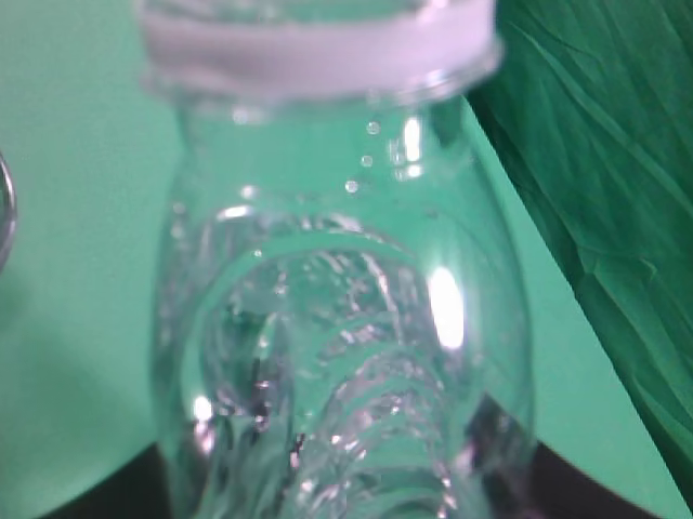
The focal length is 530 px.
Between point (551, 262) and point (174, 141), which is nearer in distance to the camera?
point (174, 141)

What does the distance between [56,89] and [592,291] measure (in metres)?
0.368

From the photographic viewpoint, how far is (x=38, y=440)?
171 mm

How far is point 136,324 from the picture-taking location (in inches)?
8.05

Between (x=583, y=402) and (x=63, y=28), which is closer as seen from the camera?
(x=63, y=28)

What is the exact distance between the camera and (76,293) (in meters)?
0.197

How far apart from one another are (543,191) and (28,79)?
344mm

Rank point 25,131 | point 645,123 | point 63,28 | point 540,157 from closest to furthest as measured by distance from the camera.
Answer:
1. point 25,131
2. point 63,28
3. point 645,123
4. point 540,157

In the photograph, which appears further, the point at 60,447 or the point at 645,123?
the point at 645,123

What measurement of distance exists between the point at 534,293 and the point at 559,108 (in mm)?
140

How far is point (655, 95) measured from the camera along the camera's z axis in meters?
0.352

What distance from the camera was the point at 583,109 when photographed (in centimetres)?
38.3

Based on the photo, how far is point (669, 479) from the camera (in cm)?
35.2

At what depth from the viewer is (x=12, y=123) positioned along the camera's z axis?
0.211 meters

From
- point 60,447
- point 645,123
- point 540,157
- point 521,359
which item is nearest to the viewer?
point 60,447

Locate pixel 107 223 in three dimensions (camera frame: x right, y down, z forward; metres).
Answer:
(-0.097, -0.007, 0.215)

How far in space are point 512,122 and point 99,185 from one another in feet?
1.026

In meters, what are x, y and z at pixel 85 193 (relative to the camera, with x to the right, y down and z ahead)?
(-0.106, -0.019, 0.215)

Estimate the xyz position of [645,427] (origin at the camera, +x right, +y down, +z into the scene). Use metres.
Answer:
(0.204, 0.129, 0.369)

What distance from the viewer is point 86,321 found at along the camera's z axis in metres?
0.195

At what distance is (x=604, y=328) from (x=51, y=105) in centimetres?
37.9

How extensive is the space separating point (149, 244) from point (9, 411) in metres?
0.077

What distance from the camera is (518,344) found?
32.8cm
